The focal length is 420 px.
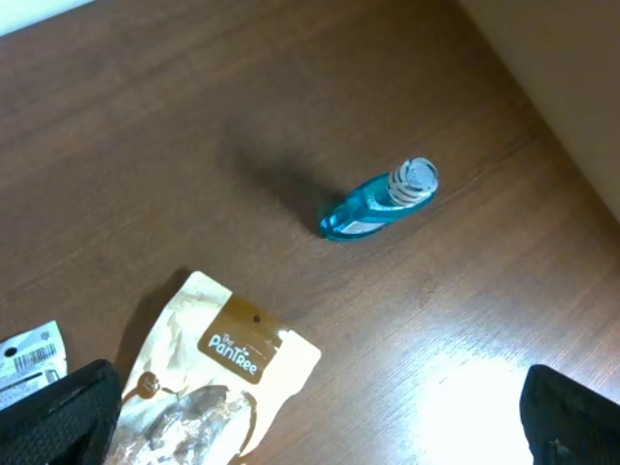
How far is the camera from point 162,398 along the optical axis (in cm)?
37.7

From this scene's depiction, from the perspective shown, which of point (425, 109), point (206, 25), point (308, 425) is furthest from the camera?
point (425, 109)

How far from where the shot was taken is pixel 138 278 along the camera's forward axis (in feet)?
1.387

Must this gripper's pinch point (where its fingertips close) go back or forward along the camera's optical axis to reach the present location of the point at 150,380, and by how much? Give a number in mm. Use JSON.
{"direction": "forward", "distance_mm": 283}

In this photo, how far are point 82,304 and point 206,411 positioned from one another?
0.520 feet

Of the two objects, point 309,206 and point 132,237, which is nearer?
point 132,237

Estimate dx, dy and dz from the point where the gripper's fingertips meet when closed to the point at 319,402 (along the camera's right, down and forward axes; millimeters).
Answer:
(8, 142, 340)

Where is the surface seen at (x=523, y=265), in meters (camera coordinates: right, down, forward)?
(0.269, 0.041, 0.519)

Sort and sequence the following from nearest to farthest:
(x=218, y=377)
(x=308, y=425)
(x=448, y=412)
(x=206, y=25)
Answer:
1. (x=218, y=377)
2. (x=308, y=425)
3. (x=448, y=412)
4. (x=206, y=25)

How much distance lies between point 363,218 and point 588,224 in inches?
14.76

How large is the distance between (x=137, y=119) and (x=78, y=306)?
203 millimetres

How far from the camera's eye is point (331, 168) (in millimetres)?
491

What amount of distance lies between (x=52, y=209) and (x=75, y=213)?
22 mm

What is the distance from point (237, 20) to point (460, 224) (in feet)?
1.209

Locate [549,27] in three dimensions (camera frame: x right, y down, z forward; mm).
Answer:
(297, -254, 508)

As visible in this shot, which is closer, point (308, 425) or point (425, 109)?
point (308, 425)

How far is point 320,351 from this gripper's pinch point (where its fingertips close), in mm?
362

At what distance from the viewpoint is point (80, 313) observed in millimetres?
406

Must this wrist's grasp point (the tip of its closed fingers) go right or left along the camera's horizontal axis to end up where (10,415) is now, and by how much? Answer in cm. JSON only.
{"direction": "left", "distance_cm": 5.0}

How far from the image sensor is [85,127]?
44.3 cm

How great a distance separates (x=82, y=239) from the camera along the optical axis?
419mm

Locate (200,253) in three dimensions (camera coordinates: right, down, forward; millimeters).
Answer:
(-114, 22, 440)

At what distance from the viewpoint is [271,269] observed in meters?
0.452

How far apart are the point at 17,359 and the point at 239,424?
20.6cm

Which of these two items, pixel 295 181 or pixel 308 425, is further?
pixel 295 181

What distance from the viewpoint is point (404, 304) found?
0.476m

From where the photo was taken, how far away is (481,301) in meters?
0.497
